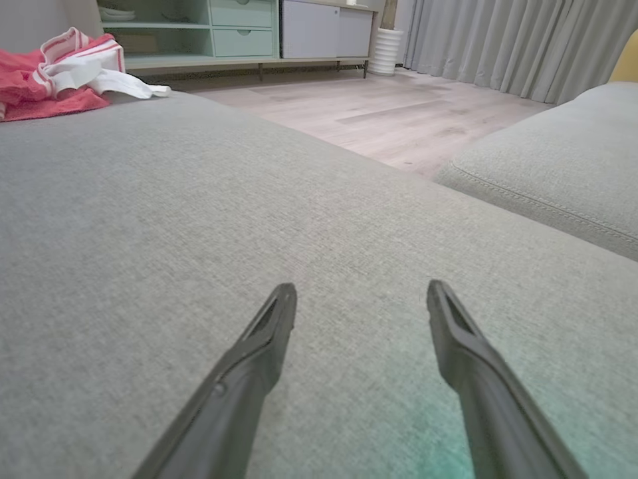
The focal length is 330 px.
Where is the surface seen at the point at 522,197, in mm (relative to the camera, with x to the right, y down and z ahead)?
(245, -51, 375)

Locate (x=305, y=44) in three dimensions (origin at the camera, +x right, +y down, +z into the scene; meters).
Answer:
(-0.085, -1.321, 2.339)

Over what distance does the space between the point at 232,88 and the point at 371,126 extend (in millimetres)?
997

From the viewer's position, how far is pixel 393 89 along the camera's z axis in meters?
2.65

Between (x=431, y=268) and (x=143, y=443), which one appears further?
(x=431, y=268)

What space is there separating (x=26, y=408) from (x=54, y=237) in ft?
0.33

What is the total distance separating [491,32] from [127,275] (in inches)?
151.06

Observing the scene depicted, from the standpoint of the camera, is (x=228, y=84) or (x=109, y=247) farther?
(x=228, y=84)

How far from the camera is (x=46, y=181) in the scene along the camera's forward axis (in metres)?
0.23

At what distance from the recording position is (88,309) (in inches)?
5.40

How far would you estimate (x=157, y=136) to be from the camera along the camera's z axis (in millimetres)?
303

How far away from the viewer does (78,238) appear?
17.6cm

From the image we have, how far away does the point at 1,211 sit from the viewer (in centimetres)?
19.6

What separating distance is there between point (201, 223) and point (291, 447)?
132 mm

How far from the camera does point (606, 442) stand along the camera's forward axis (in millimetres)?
90

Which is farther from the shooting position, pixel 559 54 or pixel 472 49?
pixel 472 49

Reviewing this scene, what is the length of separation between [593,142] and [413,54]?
3.68 metres

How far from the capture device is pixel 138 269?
6.17 inches

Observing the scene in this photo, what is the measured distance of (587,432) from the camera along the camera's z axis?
0.304 ft

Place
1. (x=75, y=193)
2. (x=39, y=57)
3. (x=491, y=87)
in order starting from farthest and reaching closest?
(x=491, y=87) → (x=39, y=57) → (x=75, y=193)

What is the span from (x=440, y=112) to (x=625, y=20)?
1.78 m

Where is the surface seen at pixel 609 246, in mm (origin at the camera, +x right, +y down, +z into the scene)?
(309, 6, 313)

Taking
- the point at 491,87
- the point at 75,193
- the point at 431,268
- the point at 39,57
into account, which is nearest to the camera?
the point at 431,268
